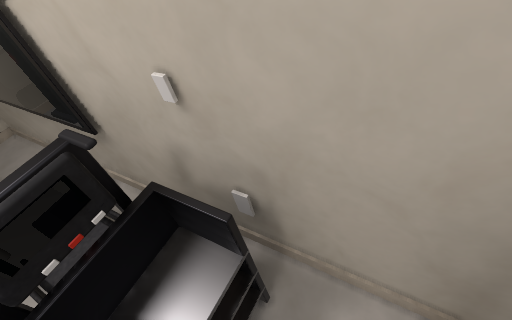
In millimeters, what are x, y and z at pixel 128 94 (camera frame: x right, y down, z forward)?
(-741, -381, 1632)

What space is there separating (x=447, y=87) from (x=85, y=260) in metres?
1.416

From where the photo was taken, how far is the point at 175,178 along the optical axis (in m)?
2.241

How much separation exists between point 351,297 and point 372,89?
1554mm

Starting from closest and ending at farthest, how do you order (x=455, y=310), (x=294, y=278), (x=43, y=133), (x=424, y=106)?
(x=424, y=106)
(x=455, y=310)
(x=294, y=278)
(x=43, y=133)

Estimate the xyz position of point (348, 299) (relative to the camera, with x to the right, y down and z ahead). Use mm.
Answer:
(617, 930, 1871)

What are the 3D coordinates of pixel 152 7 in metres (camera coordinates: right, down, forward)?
(-0.389, -0.573, 1.055)

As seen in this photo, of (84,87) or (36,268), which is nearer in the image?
(36,268)

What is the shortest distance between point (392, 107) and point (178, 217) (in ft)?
3.684

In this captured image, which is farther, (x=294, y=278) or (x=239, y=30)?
(x=294, y=278)

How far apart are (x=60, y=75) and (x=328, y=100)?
6.189 ft

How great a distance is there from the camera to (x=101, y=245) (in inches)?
47.03

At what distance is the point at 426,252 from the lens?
1.300m

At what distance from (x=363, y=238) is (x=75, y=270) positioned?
134.6 cm

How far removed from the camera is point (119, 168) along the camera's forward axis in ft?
9.289

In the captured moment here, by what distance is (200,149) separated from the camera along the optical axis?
1.677 metres

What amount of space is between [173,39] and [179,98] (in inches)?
13.11

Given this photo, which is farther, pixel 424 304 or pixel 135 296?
pixel 424 304

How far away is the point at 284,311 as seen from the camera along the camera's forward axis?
1.893 meters

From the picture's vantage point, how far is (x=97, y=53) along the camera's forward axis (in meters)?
1.479

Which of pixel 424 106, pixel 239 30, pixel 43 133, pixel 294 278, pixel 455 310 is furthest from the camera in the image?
pixel 43 133

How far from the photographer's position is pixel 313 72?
91.0 centimetres

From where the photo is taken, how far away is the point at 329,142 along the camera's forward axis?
43.36 inches
